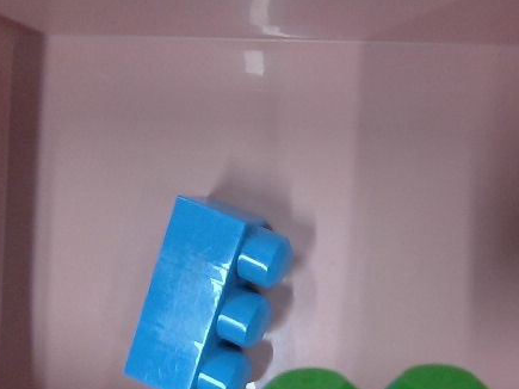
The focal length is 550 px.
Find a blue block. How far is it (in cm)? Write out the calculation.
Position in the image: (204, 312)
Opposite edges: (150, 284), (267, 323)
Size in pixels = sqrt((267 - 150)^2 + (323 - 284)^2) = 123 px
Physical size: about 6.0 cm
Distance = focal length * physical size / size in pixels = 550 * 6.0 / 123 = 26.8 cm
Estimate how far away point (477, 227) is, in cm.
27.0
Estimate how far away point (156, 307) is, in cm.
27.1
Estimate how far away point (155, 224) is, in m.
0.306
